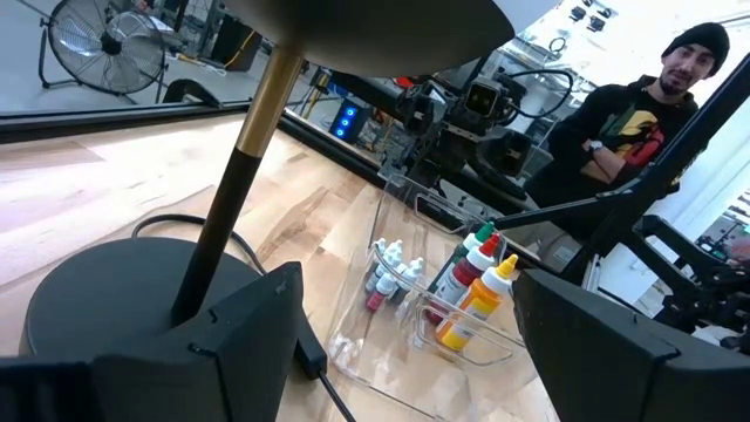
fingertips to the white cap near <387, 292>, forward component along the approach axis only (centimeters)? 21.3cm
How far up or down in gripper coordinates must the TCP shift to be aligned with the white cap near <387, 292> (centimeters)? down 13.4cm
